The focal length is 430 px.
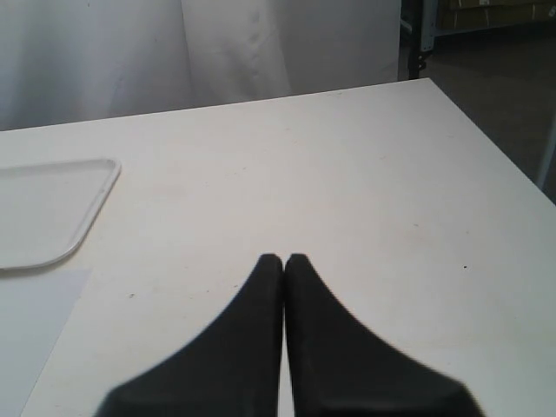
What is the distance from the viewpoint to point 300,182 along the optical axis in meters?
0.481

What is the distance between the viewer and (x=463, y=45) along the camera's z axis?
277.7cm

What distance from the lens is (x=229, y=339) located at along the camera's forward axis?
0.073 meters

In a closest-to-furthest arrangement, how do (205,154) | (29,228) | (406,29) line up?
(29,228) → (205,154) → (406,29)

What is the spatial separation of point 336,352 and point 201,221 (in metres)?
0.381

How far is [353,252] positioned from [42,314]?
0.265 metres

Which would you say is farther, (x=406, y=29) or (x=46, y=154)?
(x=406, y=29)

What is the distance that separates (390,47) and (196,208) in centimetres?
62.3

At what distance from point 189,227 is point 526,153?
5.342 ft

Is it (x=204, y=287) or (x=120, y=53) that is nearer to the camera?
(x=204, y=287)

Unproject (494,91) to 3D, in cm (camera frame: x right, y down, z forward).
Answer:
(108.6, -49.0, 215.9)

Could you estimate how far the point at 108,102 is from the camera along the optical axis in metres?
0.849

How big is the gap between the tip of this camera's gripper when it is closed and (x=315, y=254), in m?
0.266

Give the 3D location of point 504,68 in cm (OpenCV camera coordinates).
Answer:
(126.4, -67.6, 240.8)

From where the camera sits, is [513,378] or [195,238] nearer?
[513,378]

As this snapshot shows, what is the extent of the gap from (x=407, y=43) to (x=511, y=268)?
67.2cm

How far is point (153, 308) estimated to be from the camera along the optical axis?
0.347 metres

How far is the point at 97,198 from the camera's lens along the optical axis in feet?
1.588

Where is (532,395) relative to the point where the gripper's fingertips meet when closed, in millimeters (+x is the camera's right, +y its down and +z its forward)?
(154, 92, 142)

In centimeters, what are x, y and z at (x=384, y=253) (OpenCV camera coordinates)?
(9.4, 5.6, 37.6)

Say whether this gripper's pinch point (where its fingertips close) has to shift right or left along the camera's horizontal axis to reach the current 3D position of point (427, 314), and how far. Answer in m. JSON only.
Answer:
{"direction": "right", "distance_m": 0.110}

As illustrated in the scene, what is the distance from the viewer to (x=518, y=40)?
109.41 inches

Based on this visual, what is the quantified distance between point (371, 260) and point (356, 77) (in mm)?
625

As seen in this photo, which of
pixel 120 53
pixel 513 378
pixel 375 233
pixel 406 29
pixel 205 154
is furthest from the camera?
pixel 406 29

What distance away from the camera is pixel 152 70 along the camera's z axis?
32.60 inches

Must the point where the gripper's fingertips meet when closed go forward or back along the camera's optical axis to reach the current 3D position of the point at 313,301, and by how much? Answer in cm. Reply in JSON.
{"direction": "back", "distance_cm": 3.2}

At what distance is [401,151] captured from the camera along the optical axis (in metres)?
0.518
